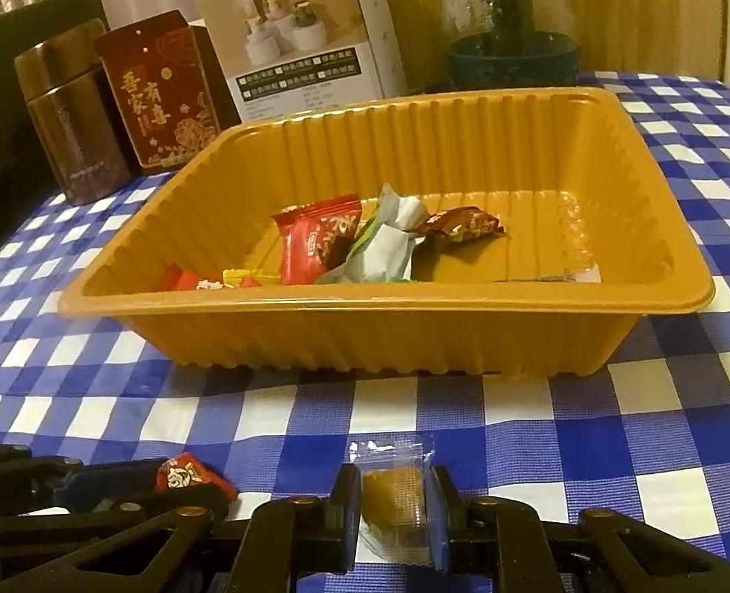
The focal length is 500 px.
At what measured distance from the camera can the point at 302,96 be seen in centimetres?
42.1

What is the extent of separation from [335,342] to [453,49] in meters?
0.347

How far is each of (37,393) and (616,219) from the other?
0.348m

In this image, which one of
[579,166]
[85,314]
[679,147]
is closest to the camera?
[85,314]

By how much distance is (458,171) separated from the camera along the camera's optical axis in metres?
0.329

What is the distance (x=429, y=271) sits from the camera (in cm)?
27.4

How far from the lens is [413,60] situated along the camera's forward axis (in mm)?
520

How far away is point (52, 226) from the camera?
0.495 meters

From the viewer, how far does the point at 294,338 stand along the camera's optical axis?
209mm

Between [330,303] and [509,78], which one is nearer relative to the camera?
[330,303]

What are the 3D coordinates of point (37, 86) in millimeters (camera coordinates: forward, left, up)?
(431, 352, 236)

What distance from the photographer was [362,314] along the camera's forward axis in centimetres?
18.4

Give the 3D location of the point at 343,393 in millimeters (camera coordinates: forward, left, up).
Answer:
(221, 10, -42)

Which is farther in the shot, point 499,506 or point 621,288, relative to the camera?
point 621,288

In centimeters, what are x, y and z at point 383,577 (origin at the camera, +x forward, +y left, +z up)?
(15.1, -0.5, -9.3)

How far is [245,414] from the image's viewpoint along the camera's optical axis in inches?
8.87

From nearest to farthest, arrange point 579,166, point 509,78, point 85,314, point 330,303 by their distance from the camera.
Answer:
point 330,303, point 85,314, point 579,166, point 509,78

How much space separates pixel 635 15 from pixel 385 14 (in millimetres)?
285

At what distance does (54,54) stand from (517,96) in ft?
1.513

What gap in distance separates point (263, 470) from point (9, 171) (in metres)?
0.835

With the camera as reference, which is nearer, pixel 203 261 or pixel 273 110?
pixel 203 261

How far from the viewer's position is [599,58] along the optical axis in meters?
0.499

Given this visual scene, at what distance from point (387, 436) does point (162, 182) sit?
0.418m
